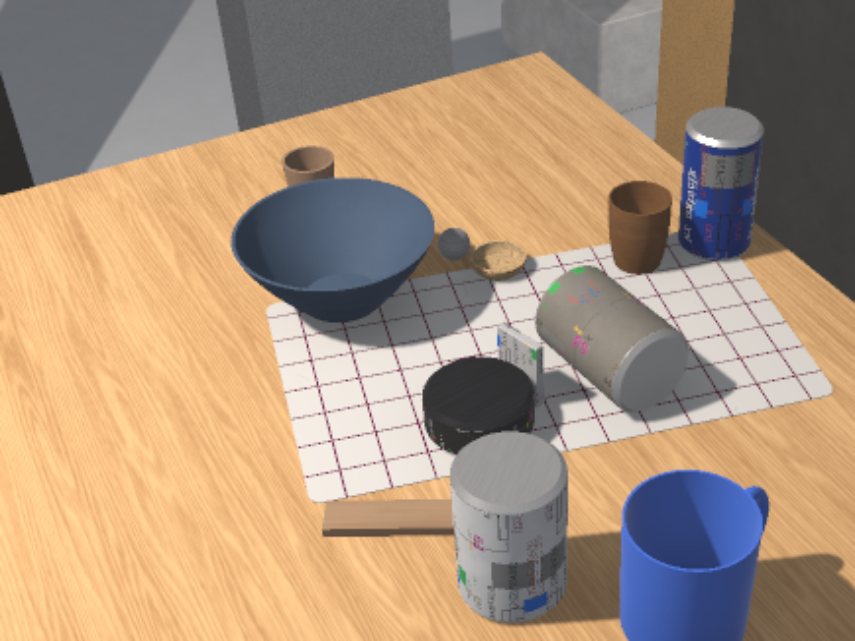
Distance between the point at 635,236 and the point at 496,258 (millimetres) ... 131
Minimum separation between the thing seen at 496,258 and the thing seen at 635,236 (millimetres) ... 75
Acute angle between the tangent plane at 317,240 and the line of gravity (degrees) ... 39
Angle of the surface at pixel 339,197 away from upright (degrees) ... 30
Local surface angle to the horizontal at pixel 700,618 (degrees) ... 89
